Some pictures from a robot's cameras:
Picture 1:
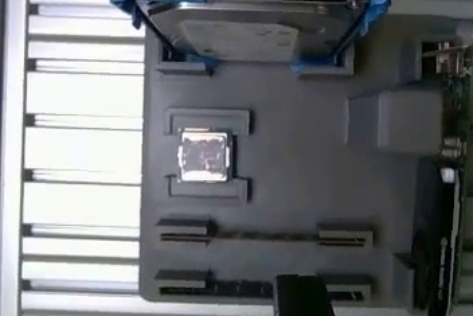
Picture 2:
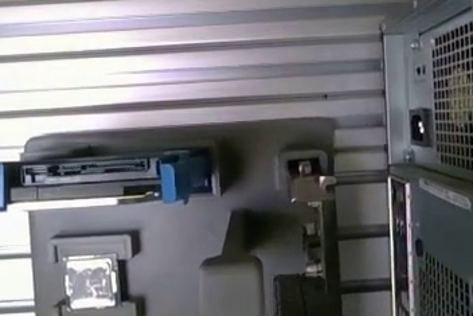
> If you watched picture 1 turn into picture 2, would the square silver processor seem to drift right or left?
Left
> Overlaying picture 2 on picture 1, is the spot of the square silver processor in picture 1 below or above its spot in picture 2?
Above
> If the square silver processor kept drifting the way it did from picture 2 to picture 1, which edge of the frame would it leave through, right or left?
Right
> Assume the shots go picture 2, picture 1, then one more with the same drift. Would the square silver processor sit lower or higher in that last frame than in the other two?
Higher
